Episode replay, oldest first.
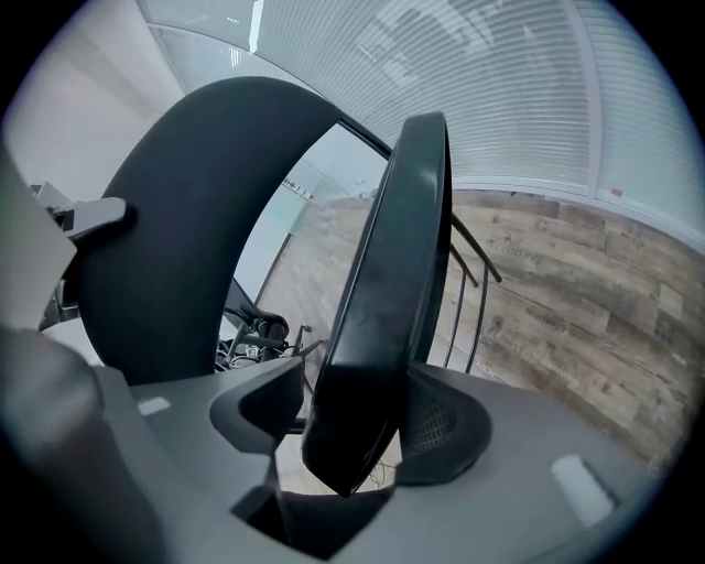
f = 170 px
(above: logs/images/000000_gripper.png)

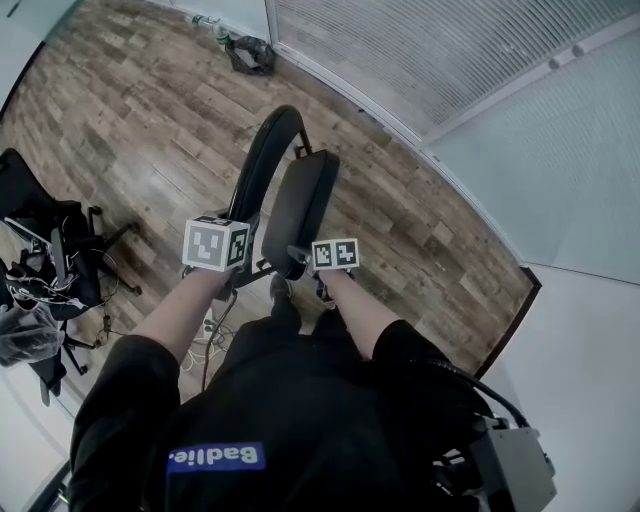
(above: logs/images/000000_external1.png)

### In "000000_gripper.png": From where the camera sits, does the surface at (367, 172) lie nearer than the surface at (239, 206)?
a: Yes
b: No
b: No

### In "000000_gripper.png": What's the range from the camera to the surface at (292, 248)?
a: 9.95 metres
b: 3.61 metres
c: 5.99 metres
b: 3.61 metres

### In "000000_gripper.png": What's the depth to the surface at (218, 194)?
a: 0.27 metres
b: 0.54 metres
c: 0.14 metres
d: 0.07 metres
c: 0.14 metres

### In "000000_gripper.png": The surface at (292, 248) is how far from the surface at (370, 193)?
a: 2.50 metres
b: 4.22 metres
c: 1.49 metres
a: 2.50 metres

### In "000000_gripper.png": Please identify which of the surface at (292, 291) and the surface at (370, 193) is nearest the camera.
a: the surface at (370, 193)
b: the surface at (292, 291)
a: the surface at (370, 193)

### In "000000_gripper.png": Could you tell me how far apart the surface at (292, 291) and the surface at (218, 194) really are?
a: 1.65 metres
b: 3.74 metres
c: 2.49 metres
c: 2.49 metres

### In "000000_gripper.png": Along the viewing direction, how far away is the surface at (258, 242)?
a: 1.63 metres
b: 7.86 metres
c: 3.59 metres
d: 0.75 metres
c: 3.59 metres

